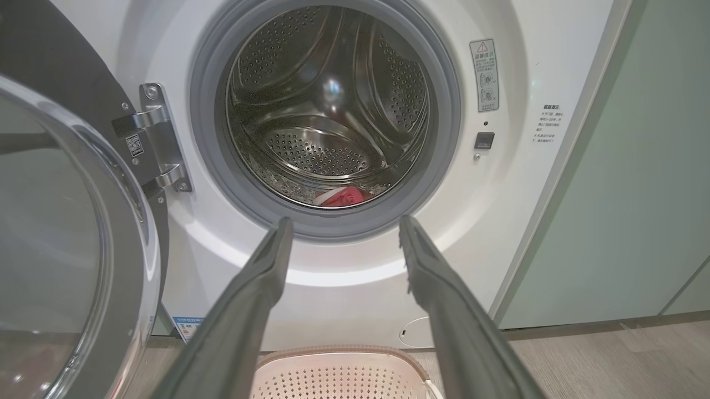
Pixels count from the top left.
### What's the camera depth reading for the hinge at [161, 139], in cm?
33.2

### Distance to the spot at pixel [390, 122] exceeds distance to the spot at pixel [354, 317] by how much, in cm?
20.7

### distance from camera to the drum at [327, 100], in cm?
70.3

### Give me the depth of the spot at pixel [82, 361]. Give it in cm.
21.2

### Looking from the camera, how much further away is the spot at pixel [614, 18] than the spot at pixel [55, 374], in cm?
6.9

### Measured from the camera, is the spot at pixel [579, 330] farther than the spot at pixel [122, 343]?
yep

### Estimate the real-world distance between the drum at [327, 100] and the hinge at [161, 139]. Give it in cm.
44.3

